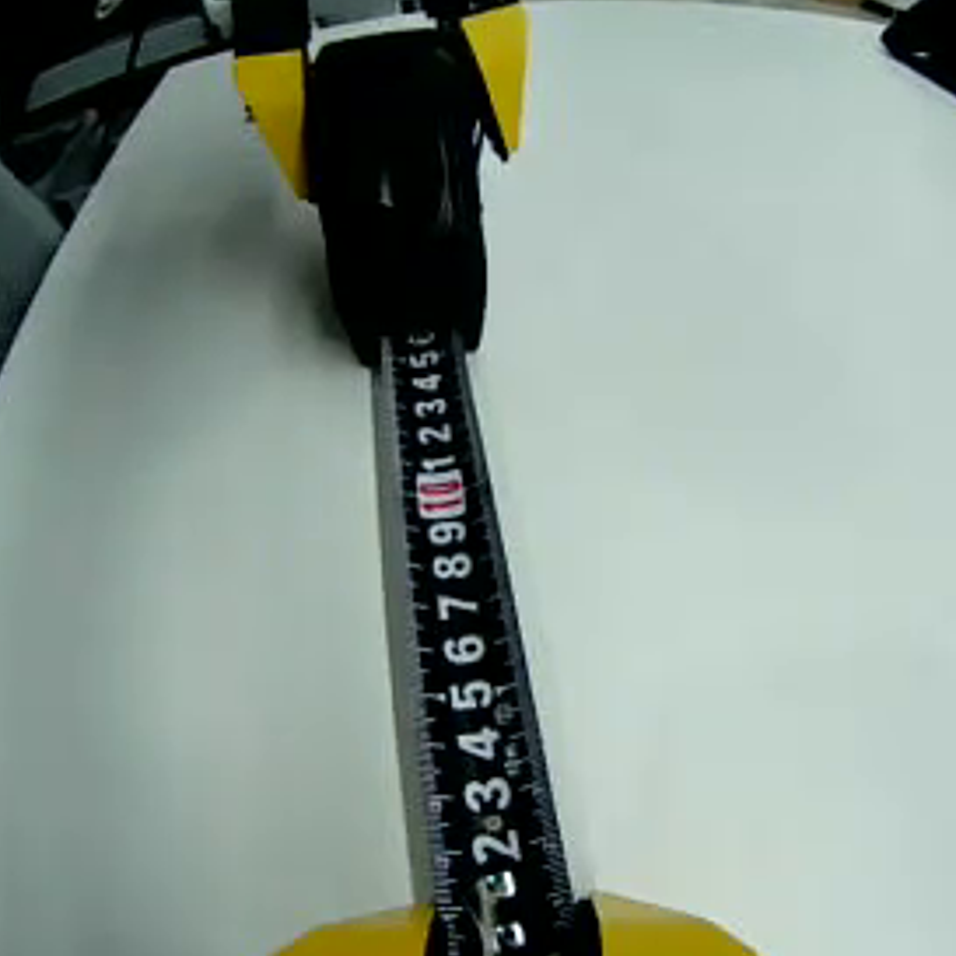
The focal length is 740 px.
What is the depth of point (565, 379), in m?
0.203
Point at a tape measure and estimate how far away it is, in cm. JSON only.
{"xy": [474, 758], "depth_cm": 13.4}
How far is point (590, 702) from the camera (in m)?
0.149
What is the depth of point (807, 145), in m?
0.300
